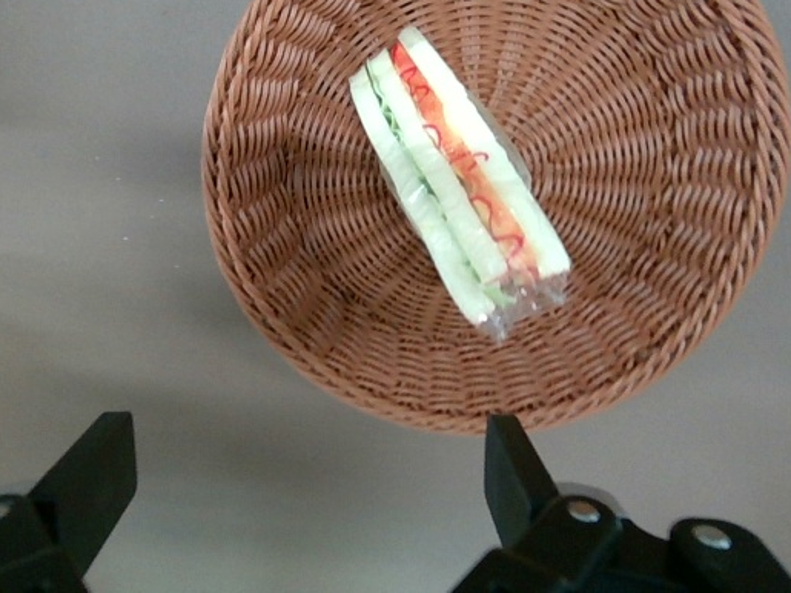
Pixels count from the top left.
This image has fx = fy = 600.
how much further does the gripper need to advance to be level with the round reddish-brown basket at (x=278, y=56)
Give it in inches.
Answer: 6.4 inches
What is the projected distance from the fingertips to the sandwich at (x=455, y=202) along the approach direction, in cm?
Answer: 10.4 centimeters
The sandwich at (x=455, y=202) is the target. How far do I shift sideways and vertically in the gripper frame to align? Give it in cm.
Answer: 5.4 centimeters to the right; 4.9 centimeters up
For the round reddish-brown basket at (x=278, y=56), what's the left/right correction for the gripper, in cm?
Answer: 2.8 centimeters to the left
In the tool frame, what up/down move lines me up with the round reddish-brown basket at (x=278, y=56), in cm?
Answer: 11.7 centimeters up
